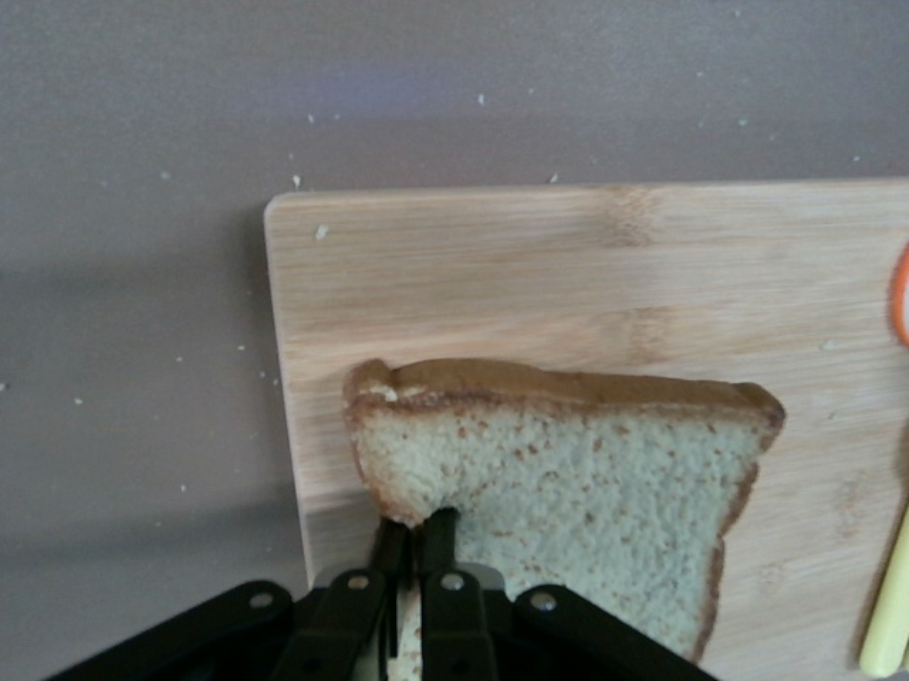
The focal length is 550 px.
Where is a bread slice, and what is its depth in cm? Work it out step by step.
Location: (568, 484)
Edge pixels: (342, 389), (732, 525)
Size in the image = sqrt((732 - 342)^2 + (525 - 389)^2) = 413 px
True size: about 12.2 cm
Depth = focal length * true size / size in the image = 550 * 12.2 / 413 = 16.2 cm
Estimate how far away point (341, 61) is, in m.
0.139
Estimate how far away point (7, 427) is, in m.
0.144
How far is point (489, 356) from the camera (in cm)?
15.9
